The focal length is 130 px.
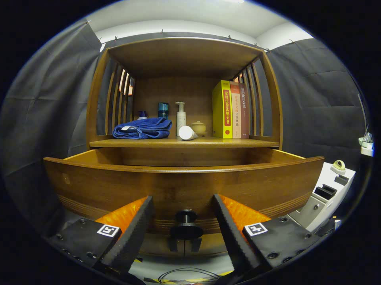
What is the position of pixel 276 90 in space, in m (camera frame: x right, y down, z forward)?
(0.264, -0.186, 0.304)

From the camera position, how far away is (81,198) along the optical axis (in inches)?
5.35

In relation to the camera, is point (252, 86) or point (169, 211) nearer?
point (169, 211)

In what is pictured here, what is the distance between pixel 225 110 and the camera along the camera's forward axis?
1.619 ft

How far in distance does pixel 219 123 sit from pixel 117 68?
0.539 metres

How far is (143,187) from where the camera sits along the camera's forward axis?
0.458ft

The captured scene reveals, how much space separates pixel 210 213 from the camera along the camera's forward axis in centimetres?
15.0

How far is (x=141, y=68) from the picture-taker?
19.39 inches

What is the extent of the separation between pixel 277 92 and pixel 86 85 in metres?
1.309

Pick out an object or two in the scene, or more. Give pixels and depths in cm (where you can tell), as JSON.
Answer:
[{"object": "small beige lidded jar", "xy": [199, 127], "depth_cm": 58.5}, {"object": "folded blue towel", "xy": [143, 128], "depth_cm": 39.0}, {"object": "white pump bottle", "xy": [181, 117], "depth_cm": 61.6}, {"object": "white machine", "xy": [328, 196]}, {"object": "yellow book", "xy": [222, 109], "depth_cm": 49.4}, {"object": "dark teal bottle", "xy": [163, 109], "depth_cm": 59.4}]

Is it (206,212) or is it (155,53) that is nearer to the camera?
(206,212)

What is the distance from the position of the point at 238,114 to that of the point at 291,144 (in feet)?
3.667

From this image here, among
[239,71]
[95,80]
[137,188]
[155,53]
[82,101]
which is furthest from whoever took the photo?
[82,101]

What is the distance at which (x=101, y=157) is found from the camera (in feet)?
0.997

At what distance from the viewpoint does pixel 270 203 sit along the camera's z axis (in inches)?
6.24

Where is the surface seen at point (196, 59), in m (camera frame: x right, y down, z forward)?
(0.033, -0.413, 0.454)

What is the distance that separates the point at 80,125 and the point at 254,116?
1143mm

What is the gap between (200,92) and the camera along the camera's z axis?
656 millimetres
